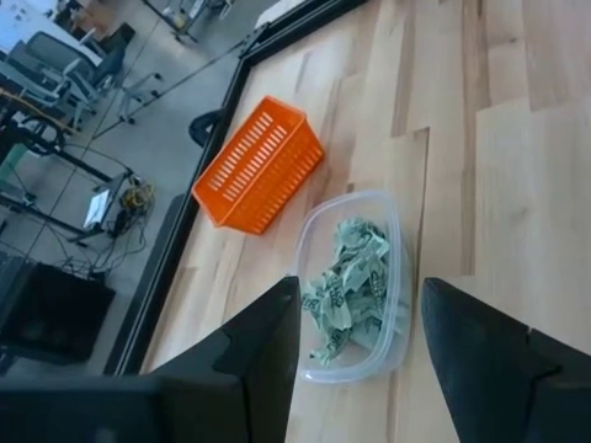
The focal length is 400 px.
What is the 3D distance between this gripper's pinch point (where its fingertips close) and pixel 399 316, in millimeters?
178

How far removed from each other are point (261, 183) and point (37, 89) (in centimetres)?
427.4

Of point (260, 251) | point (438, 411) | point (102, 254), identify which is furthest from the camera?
point (102, 254)

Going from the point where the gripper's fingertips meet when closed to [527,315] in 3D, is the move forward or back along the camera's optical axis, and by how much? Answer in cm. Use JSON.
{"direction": "forward", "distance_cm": 12.8}

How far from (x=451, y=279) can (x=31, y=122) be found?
3.775 metres

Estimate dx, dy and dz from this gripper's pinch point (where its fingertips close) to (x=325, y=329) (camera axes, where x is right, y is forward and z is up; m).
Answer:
(0.004, 0.179, -0.058)

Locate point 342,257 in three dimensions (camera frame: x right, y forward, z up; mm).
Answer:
(37, 308, -28)

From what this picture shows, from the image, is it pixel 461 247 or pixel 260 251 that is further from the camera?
pixel 260 251

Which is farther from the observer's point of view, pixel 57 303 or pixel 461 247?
pixel 57 303

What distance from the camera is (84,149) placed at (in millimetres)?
4179

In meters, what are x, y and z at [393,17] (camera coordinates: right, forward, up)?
(0.124, 0.496, 0.257)

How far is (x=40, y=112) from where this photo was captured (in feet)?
10.451

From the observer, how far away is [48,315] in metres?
2.583

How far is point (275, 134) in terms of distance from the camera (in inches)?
20.13

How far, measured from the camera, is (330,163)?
440 mm

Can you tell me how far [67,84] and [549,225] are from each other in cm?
461.0

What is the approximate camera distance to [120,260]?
3.165 m

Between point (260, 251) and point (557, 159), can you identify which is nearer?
point (557, 159)

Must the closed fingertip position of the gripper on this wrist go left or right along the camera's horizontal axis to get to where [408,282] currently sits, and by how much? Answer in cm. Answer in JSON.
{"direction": "right", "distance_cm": 6.4}

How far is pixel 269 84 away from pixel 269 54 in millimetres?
84

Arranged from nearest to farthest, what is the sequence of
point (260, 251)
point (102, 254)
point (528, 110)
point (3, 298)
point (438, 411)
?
point (438, 411)
point (528, 110)
point (260, 251)
point (3, 298)
point (102, 254)

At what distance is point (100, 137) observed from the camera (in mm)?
4672

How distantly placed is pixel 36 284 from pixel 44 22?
287.0 cm

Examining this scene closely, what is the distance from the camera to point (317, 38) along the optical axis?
0.605 metres

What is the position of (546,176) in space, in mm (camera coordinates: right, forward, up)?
(178, 269, 32)

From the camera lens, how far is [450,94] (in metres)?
0.369

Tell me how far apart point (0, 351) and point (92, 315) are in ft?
1.669
